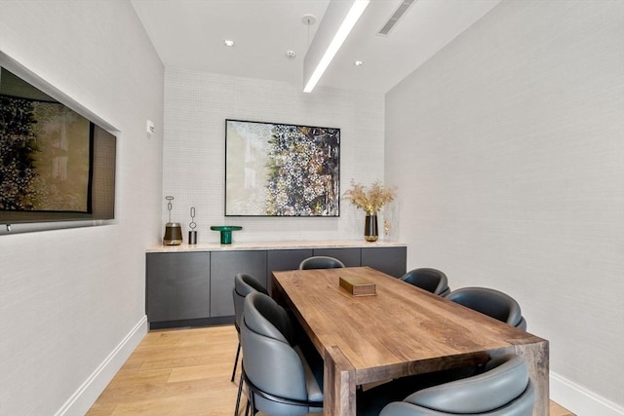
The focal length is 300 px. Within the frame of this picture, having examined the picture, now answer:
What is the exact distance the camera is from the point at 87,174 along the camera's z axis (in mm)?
1740

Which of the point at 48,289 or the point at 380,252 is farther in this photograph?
the point at 380,252

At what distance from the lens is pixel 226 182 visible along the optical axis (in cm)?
374

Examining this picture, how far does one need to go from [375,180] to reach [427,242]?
4.22ft

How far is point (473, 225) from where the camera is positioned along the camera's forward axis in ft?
9.13

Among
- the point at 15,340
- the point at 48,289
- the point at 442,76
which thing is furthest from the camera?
the point at 442,76

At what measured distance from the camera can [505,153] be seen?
2.45 m

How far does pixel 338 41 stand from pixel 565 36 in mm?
1536

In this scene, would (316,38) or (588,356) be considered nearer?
(588,356)

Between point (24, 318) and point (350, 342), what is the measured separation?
1.39m

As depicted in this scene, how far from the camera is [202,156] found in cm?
373

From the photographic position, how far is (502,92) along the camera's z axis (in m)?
2.48

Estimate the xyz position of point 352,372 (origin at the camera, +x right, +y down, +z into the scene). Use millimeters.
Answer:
(127, 516, 925)

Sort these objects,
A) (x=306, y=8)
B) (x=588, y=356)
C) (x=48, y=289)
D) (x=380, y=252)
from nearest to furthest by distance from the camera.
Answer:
(x=48, y=289) → (x=588, y=356) → (x=306, y=8) → (x=380, y=252)

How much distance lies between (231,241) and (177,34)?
7.40ft

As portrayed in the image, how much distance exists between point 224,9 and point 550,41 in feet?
8.38

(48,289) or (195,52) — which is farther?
(195,52)

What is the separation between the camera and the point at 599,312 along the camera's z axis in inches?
71.1

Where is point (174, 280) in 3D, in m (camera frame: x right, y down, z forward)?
(-1.44, 0.75, 3.09)

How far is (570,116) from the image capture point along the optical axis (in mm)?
1982

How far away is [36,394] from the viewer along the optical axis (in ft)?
4.46

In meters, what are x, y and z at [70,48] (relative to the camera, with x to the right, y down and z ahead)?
(-1.32, -0.87, 1.61)

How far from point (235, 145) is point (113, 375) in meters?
2.64
